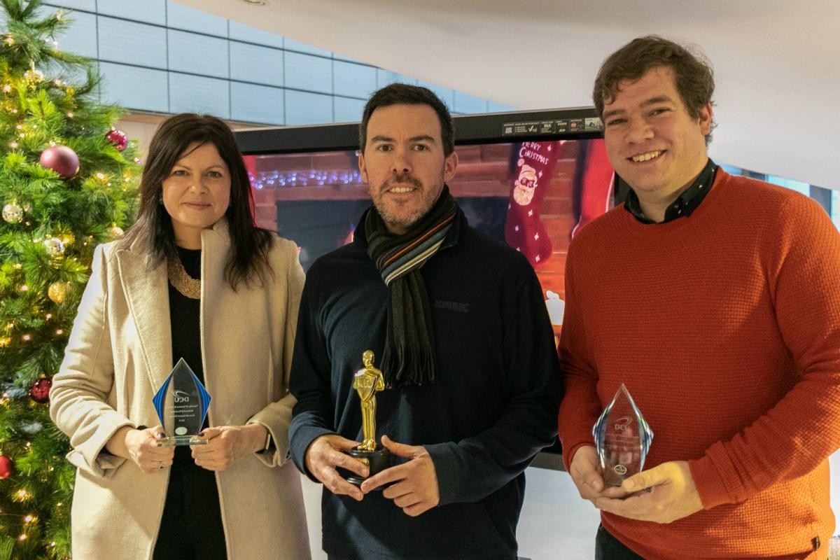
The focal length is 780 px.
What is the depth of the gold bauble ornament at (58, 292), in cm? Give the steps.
Endpoints: (47, 291), (68, 291)
Physical size ≈ 8.7 cm
Size in pixels = 68 - 47 = 21 px
Depth = focal length · physical size / size in pixels = 780 · 8.7 / 21 = 323.1 cm
